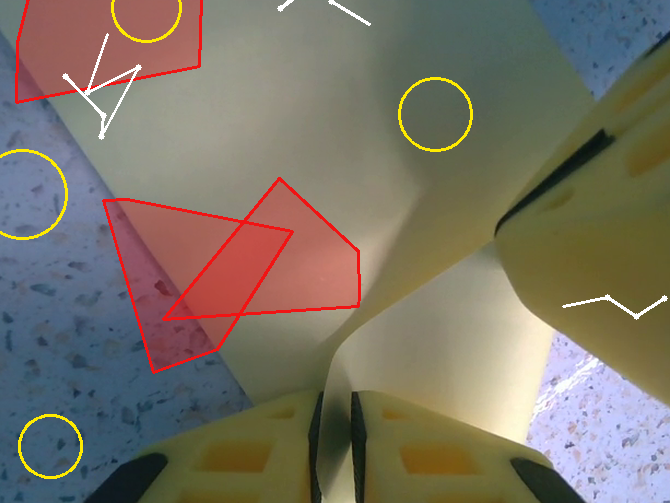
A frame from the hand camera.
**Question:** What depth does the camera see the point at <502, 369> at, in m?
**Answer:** 0.103 meters or so.

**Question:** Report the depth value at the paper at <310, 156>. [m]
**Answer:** Approximately 0.087 meters.

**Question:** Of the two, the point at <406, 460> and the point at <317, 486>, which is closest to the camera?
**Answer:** Going with the point at <406, 460>.

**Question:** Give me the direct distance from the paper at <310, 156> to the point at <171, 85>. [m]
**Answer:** Looks like 0.029 meters.

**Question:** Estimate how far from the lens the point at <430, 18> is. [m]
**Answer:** Estimated at 0.091 meters.

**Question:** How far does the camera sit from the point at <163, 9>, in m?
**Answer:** 0.077 meters, roughly.

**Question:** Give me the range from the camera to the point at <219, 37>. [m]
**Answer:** Depth: 0.080 meters.

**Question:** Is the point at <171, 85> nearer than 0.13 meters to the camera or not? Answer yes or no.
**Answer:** Yes

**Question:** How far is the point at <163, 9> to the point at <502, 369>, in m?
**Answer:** 0.106 meters

